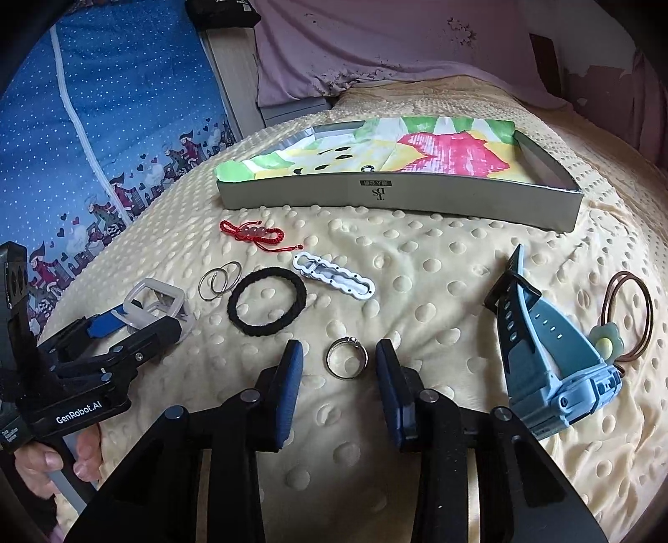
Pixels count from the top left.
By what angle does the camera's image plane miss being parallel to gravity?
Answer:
42°.
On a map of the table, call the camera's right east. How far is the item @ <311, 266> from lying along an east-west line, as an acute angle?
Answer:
40°.
